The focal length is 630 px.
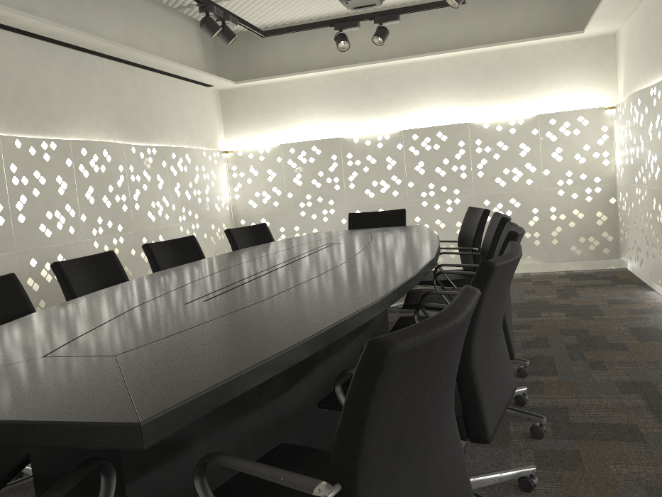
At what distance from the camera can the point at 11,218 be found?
3487 millimetres

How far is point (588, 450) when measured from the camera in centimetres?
213

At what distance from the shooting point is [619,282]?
4.96 m

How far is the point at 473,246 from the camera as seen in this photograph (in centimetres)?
352

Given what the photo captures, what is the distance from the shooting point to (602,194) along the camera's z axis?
5.45 metres

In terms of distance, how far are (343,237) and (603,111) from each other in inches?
118

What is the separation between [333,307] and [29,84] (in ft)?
10.0

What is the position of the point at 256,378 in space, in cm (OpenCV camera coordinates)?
(-13, 23, 113)

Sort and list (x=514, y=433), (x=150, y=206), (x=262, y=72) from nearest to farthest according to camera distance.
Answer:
(x=514, y=433) → (x=150, y=206) → (x=262, y=72)

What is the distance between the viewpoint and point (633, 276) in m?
5.16

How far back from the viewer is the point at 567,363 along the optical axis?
3.07 m

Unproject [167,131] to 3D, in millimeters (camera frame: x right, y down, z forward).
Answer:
(-1388, -993, 5331)

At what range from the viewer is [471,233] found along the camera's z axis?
3.72 m

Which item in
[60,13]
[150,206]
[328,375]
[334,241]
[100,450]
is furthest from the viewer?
[150,206]

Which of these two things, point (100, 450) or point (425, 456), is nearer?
point (425, 456)

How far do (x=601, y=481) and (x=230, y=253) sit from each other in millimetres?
2083

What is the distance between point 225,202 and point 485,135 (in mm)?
2547

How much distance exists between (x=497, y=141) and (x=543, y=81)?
2.16 ft

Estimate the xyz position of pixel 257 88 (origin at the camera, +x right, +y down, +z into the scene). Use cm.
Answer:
(-73, -160, 627)

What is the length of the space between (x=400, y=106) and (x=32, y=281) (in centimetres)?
364

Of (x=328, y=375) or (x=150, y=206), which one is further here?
(x=150, y=206)

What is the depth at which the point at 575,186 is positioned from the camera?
552 centimetres

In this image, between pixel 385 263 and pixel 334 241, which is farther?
pixel 334 241
